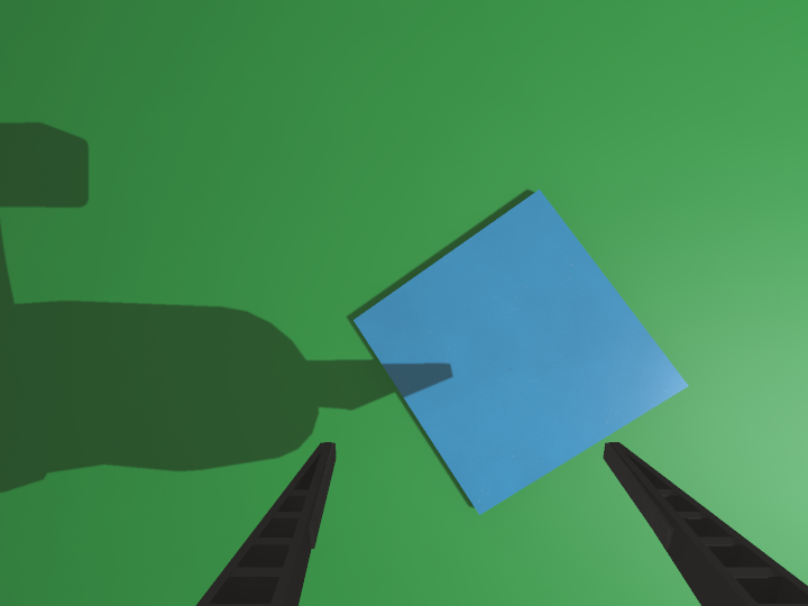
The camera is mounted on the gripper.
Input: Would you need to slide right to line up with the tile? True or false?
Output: true
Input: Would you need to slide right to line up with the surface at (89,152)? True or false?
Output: false
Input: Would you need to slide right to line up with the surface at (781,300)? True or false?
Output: true
